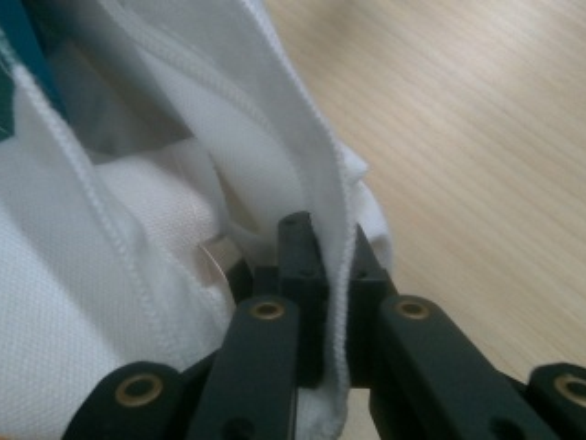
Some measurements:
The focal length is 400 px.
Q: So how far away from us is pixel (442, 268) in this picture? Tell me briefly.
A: The depth of pixel (442, 268) is 0.165 meters.
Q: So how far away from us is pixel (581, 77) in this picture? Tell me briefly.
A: The depth of pixel (581, 77) is 0.243 meters.
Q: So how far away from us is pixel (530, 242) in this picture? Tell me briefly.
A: The depth of pixel (530, 242) is 0.181 meters.
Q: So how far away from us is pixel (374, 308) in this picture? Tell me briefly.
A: The depth of pixel (374, 308) is 0.080 meters.
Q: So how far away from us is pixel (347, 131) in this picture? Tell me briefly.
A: The depth of pixel (347, 131) is 0.185 meters.
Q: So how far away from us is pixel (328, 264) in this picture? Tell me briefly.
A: The depth of pixel (328, 264) is 0.088 meters.
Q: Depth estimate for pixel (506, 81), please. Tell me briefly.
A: The image puts pixel (506, 81) at a depth of 0.226 meters.
